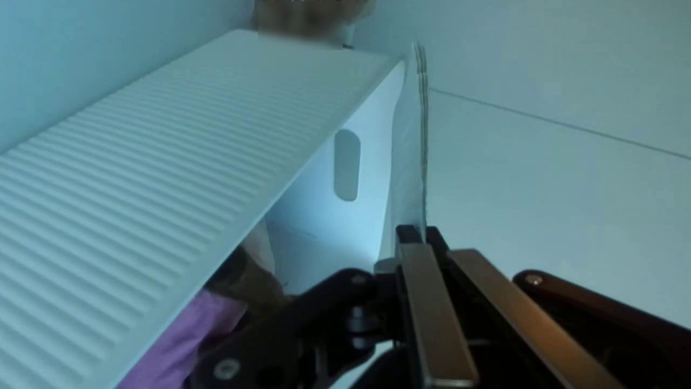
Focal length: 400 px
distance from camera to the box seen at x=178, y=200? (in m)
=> 0.191 m
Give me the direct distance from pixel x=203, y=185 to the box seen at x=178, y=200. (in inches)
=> 0.6 in
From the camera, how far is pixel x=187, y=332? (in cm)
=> 23.7 cm
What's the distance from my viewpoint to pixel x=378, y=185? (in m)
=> 0.417 m
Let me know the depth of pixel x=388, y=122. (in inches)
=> 14.2 in
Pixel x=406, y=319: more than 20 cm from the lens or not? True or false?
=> false
